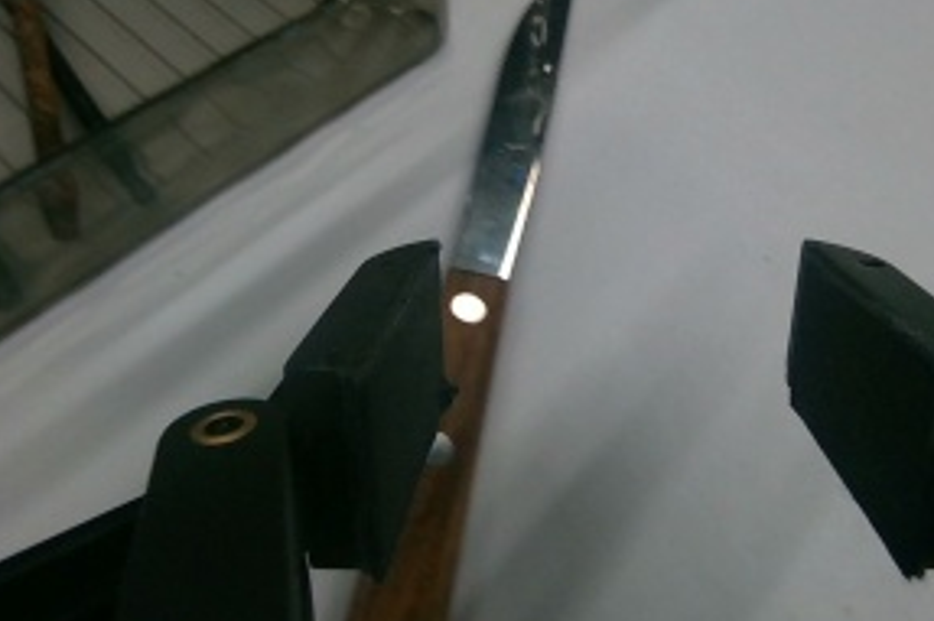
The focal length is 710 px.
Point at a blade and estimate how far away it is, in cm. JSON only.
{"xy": [512, 151], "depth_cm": 16.9}
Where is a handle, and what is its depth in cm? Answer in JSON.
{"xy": [401, 606], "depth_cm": 11.1}
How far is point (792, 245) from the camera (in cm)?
16.7
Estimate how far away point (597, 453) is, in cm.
13.6
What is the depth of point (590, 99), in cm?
18.5
